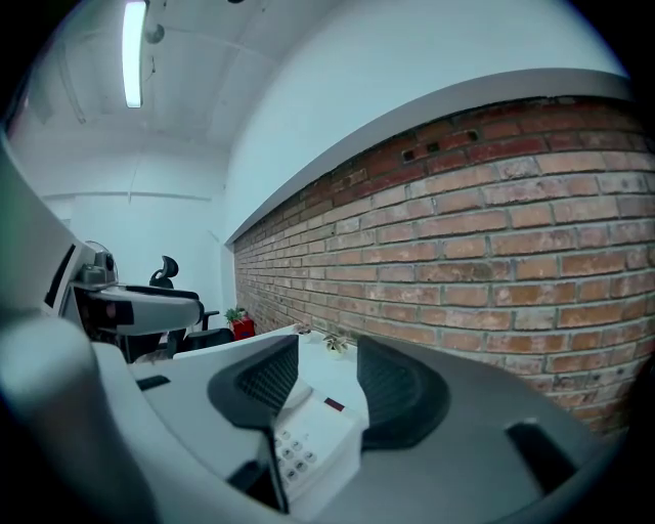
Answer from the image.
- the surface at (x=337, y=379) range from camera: 35.4cm
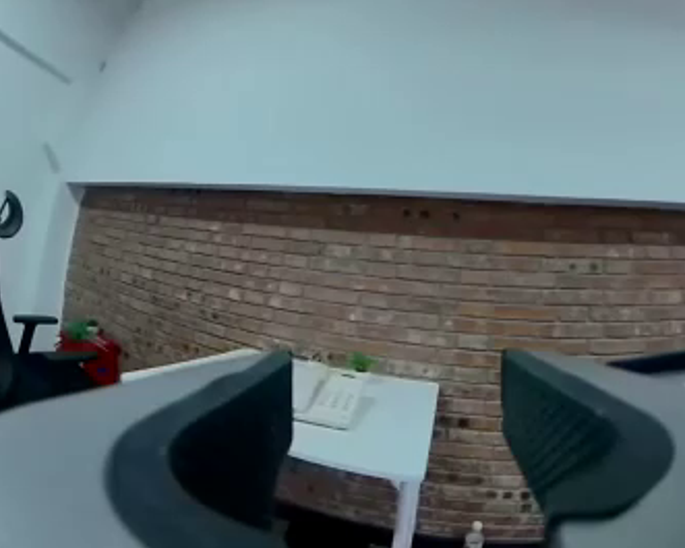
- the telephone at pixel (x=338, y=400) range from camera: 77.1cm
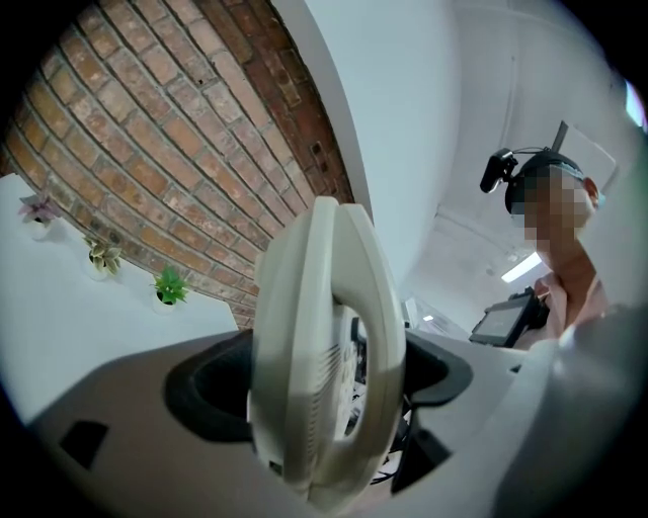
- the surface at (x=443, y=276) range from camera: 259.9cm
